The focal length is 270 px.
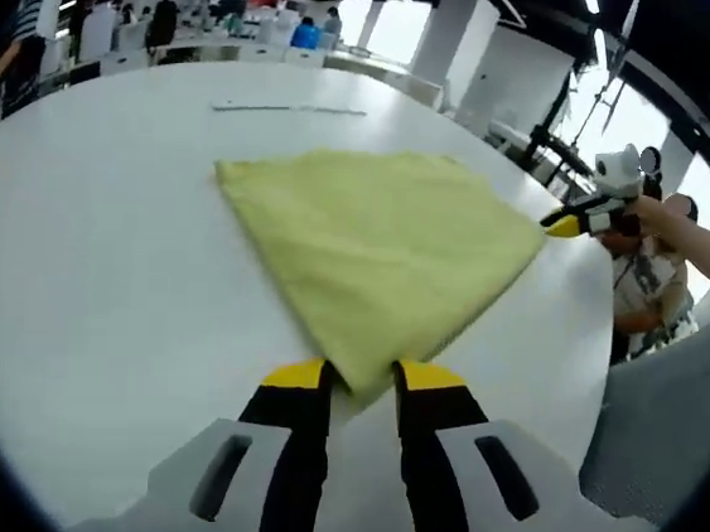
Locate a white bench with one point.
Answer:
[97, 280]

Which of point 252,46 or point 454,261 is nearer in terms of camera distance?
point 454,261

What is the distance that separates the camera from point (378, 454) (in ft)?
0.35

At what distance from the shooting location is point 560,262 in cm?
29.5

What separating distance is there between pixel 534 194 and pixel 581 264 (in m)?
0.22

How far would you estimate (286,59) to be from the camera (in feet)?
5.67

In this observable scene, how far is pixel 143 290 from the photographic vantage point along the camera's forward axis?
0.12m

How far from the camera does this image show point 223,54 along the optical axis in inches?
65.73

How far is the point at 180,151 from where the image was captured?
21.6 cm

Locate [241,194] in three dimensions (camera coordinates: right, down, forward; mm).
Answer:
(-91, -56, 195)

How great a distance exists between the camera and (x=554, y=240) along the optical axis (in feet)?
1.13

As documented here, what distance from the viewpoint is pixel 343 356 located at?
130 mm

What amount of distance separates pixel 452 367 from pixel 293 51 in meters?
2.51

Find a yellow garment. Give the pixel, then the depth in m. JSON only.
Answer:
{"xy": [375, 248], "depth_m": 0.188}

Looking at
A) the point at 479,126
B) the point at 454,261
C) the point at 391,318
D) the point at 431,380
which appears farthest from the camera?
the point at 479,126

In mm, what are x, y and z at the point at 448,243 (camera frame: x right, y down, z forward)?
(82, -19, 225)

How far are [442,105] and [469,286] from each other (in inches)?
142.86

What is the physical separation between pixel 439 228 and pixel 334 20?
4361 millimetres

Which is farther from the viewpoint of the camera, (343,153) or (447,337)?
(343,153)
